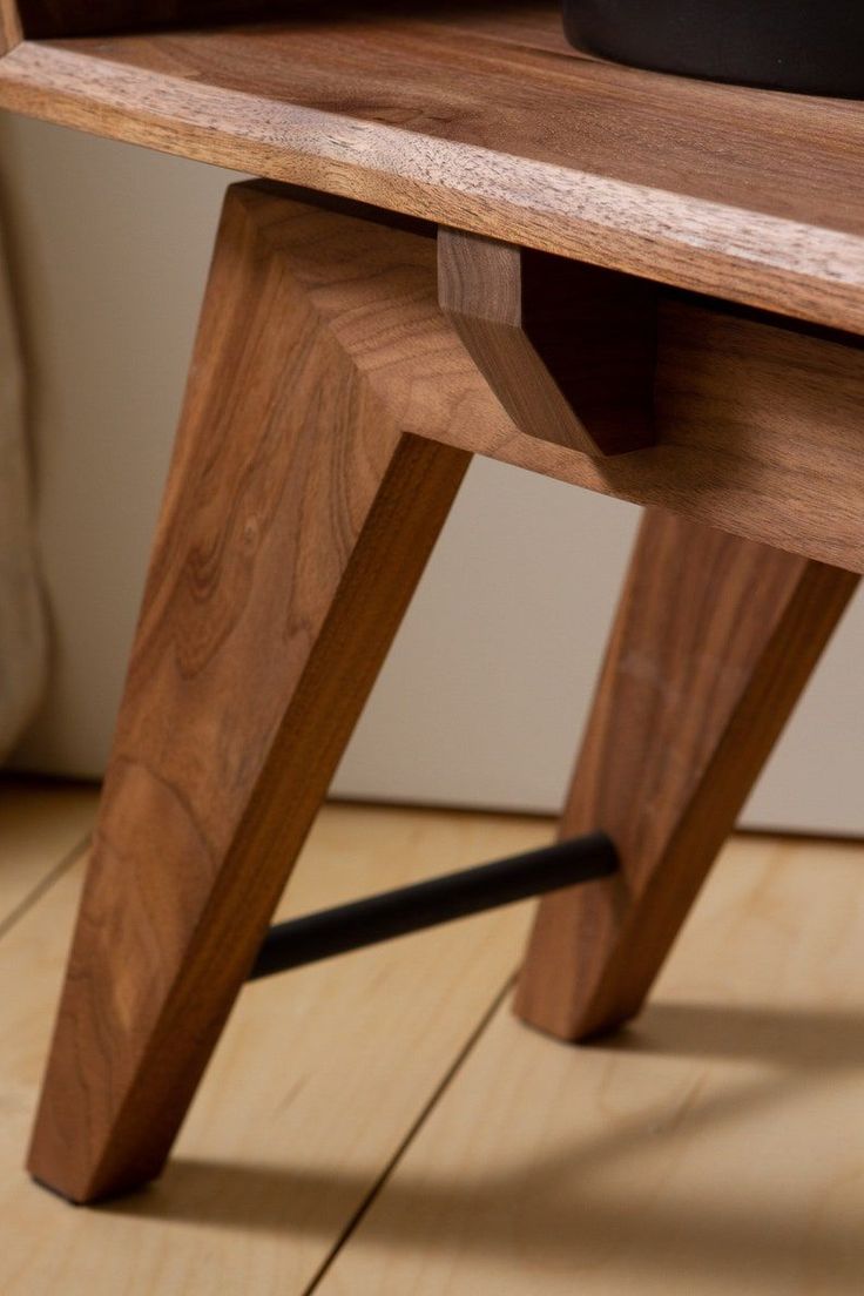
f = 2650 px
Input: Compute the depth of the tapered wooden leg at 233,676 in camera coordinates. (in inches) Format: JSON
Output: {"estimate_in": 31.8}
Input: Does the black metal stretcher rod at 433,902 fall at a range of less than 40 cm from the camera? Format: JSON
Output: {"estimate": false}
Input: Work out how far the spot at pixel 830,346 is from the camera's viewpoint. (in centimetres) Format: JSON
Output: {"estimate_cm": 63.4}
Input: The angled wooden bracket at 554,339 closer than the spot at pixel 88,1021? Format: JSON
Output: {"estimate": true}
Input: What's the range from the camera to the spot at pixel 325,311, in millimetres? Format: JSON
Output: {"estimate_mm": 747}
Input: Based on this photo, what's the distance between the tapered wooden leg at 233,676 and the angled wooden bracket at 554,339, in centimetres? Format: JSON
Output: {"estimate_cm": 20.1}
